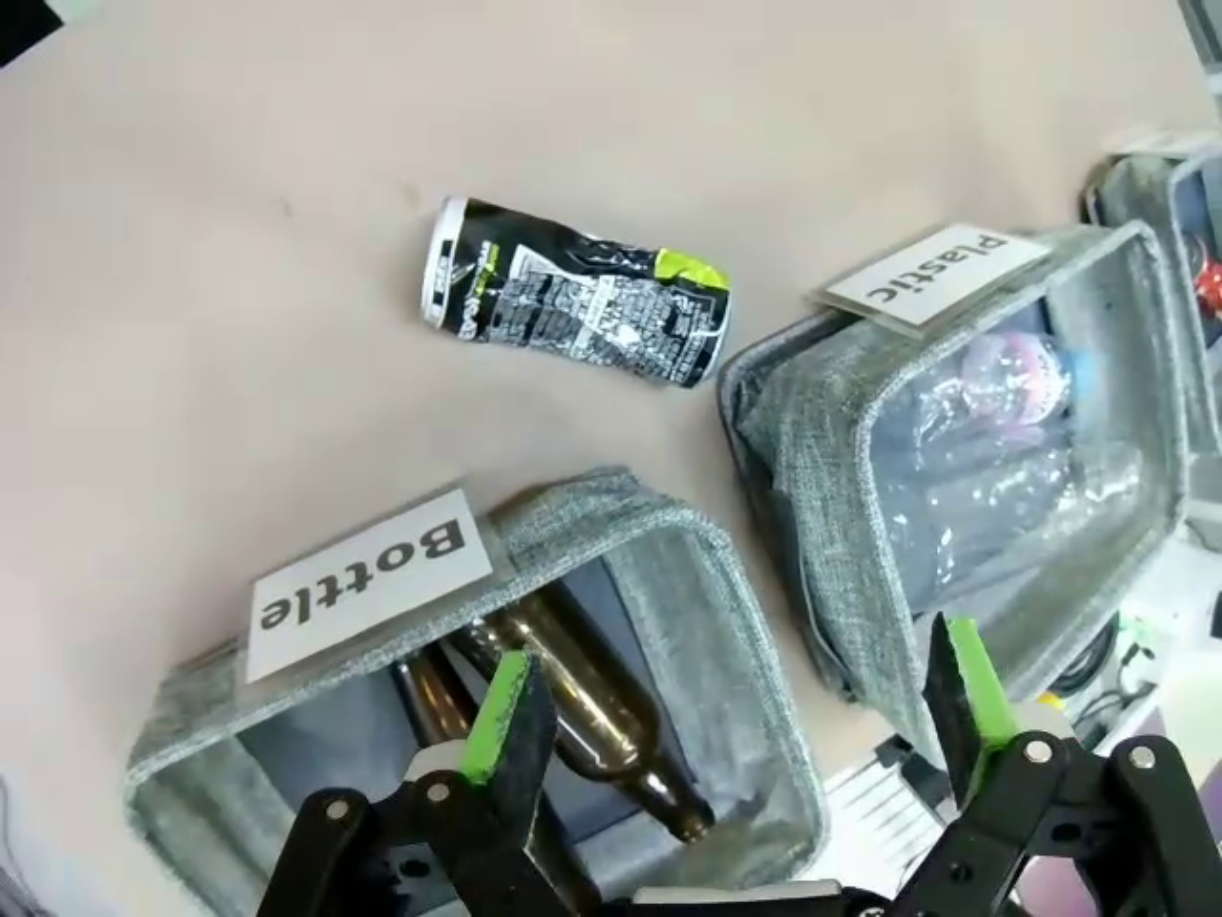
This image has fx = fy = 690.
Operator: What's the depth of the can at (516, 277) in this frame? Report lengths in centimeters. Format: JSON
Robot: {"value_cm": 26.5}
